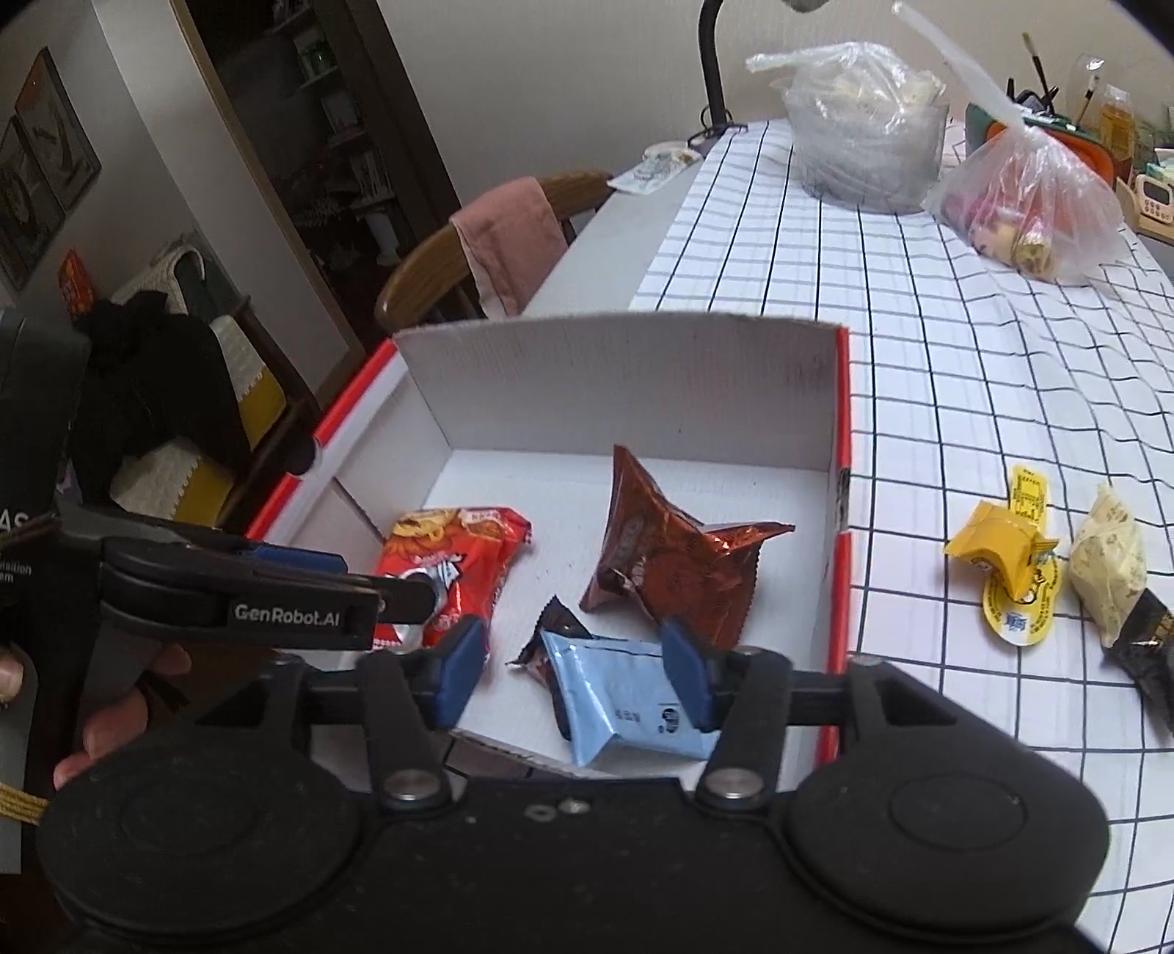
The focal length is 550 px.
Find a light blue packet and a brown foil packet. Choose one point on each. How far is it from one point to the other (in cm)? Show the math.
Light blue packet: at (617, 693), depth ≈ 21.8 cm
Brown foil packet: at (690, 571), depth ≈ 23.9 cm
Offset across the image ≈ 6.0 cm
Depth offset = 23.9 - 21.8 = 2.1 cm
Distance = √(offset across the image² + depth offset²) = √(6.0² + 2.1²) = 6.4 cm
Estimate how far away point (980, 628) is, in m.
0.222
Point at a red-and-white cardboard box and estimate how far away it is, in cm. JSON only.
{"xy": [515, 412], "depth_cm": 35.9}
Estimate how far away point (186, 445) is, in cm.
133.3
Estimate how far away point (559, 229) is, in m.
0.754
